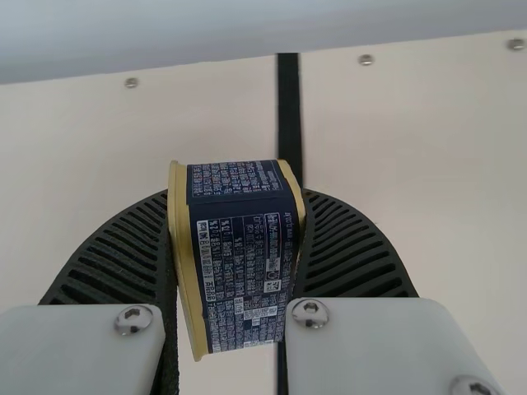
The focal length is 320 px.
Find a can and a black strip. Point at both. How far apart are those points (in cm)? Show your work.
Can: pixel (236, 213), depth ≈ 10.3 cm
Black strip: pixel (290, 123), depth ≈ 31.0 cm
Gap in the image plane ≈ 8.3 cm
Depth gap = 31.0 − 10.3 = 20.7 cm
Straight-line distance = √(gap in the image plane² + depth gap²) = √(8.3² + 20.7²) = 22.3 cm
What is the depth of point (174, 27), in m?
0.36
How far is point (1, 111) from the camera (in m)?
0.37
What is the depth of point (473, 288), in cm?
24.0
